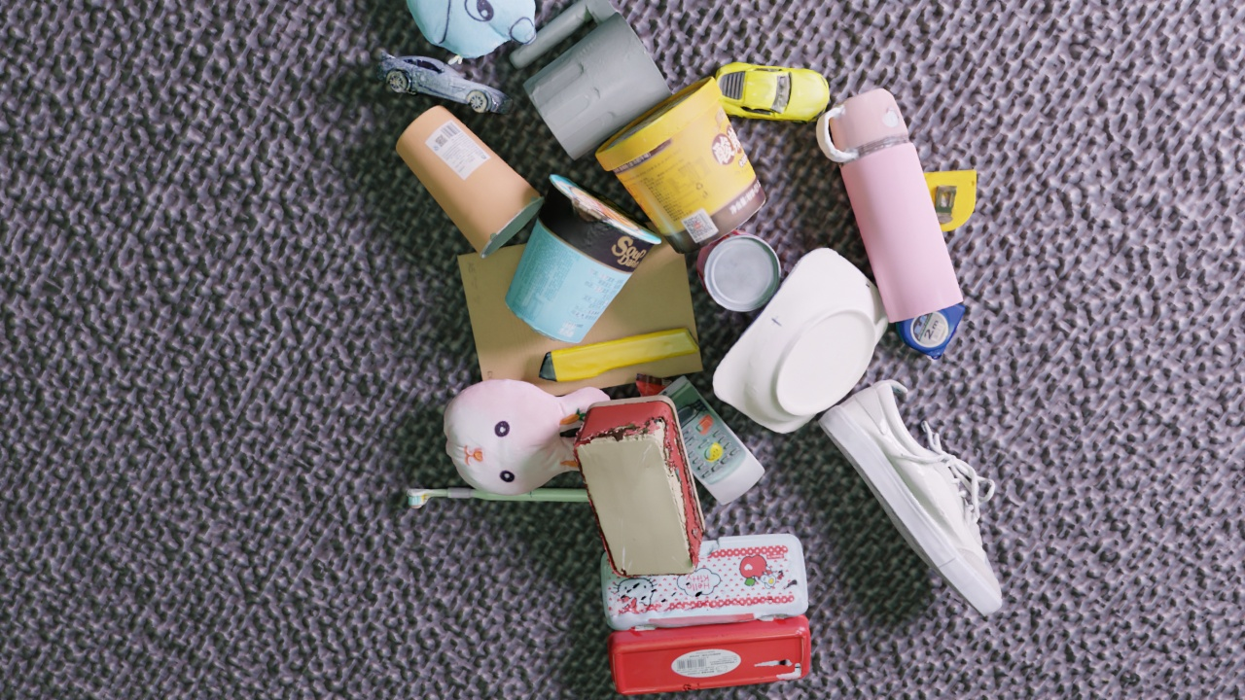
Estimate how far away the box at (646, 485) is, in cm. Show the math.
Edges: (616, 400), (663, 574)
True size across the line of sight ≈ 16.4 cm
Apparent size = √((663 - 616)² + (574 - 400)²) = 180 px
Focal length ≈ 890 px
Depth = focal length · true size / apparent size = 890 · 16.4 / 180 = 81.1 cm
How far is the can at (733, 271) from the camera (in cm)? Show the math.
Edges: (697, 271), (781, 271)
True size across the line of sight ≈ 7.5 cm
Apparent size = 781 - 697 = 84 px
Depth = focal length · true size / apparent size = 890 · 7.5 / 84 = 79.5 cm
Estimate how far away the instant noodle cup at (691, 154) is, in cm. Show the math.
Edges: (649, 110), (729, 233)
True size across the line of sight ≈ 12.7 cm
Apparent size = √((729 - 649)² + (233 - 110)²) = 147 px
Depth = focal length · true size / apparent size = 890 · 12.7 / 147 = 76.9 cm
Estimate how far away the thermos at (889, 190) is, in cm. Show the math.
Edges: (848, 98), (933, 312)
True size across the line of sight ≈ 20.2 cm
Apparent size = √((933 - 848)² + (312 - 98)²) = 230 px
Depth = focal length · true size / apparent size = 890 · 20.2 / 230 = 78.2 cm
